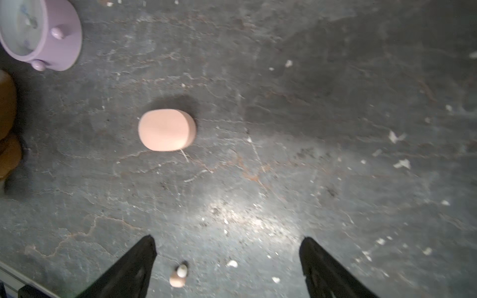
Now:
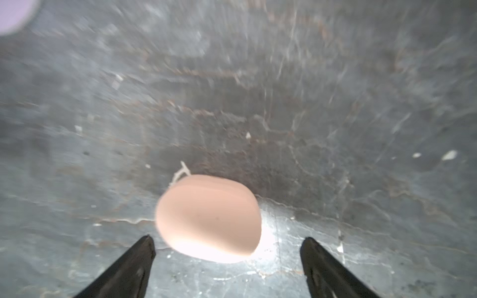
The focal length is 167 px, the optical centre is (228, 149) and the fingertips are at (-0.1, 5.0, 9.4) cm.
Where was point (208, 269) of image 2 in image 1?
[180, 175]
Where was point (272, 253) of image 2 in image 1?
[212, 153]
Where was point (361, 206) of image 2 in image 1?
[252, 109]
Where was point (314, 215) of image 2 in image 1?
[228, 122]
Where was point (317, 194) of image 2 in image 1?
[227, 108]
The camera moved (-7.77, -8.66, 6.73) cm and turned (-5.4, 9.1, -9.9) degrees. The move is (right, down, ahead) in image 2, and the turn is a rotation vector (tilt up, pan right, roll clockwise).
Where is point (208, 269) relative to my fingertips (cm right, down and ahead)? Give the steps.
In image 1: (180, 175)
Lens distortion: small
Without the rotation = (180, 175) rotated by (5.4, -9.1, 9.9) degrees = (148, 149)
Parallax in y = 149 - 269 = -120 px
Pixels from centre = 149 - 149 = 0 px
Depth = (focal length * move down - pixels from centre * move ahead) / parallax = (167 * (-8.66) - 0 * 6.73) / (-120) = (-1446.22 - 0) / (-120) = -1446.22 / (-120) = 12.1 cm
Right of the camera ≈ -1.5 cm
Down from the camera ≈ 8.2 cm
From the fingertips = (right, down, depth) - fingertips = (-1.5, 8.2, 12.1) - (-0.1, 5.0, 9.4) = (-1.4, 3.2, 2.7) cm
Between the fingers? no
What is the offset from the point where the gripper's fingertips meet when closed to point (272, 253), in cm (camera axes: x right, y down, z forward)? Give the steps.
In image 1: (212, 153)
Lens distortion: small
Without the rotation = (212, 153) rotated by (5.4, -9.1, 9.9) degrees = (186, 132)
Parallax in y = 132 - 253 = -121 px
Pixels from centre = 132 - 149 = -17 px
Depth = (focal length * move down - pixels from centre * move ahead) / parallax = (167 * (-8.66) - (-17) * 6.73) / (-121) = (-1446.22 - (-114.41)) / (-121) = -1331.81 / (-121) = 11.0 cm
Right of the camera ≈ 2.9 cm
Down from the camera ≈ 6.4 cm
From the fingertips = (right, down, depth) - fingertips = (2.9, 6.4, 11.0) - (-0.1, 5.0, 9.4) = (3.0, 1.4, 1.6) cm
Between the fingers? no
